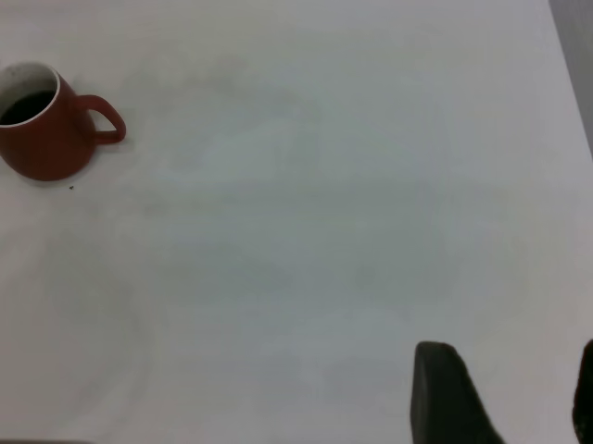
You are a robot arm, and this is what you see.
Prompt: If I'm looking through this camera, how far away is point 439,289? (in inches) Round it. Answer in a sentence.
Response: The range from the camera to point 439,289 is 20 in.

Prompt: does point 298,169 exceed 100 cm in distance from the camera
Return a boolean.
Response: false

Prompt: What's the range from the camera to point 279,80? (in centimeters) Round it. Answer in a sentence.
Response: Point 279,80 sits 63 cm from the camera.

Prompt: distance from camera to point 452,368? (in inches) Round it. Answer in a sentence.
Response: Seen from the camera, point 452,368 lies at a depth of 4 in.

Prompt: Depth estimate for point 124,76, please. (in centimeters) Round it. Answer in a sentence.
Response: The distance between the lens and point 124,76 is 64 cm.

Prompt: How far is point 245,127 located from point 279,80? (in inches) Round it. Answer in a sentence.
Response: The vector from point 245,127 to point 279,80 has a length of 3 in.

